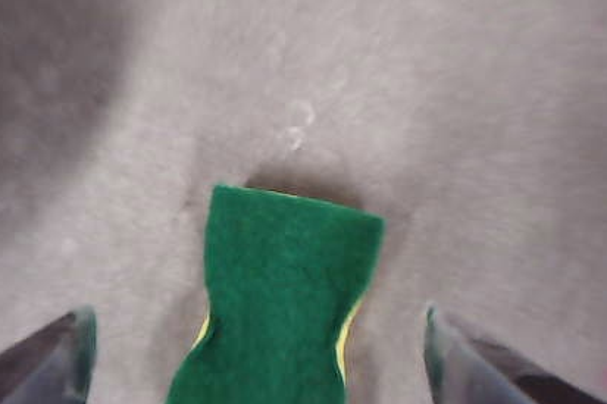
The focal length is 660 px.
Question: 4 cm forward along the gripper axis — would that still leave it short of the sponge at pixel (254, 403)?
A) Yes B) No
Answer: A

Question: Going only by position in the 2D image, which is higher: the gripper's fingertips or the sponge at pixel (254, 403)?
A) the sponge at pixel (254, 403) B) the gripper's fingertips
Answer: B

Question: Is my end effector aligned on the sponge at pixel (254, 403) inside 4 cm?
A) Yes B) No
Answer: B

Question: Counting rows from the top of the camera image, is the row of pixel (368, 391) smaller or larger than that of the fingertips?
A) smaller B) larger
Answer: B

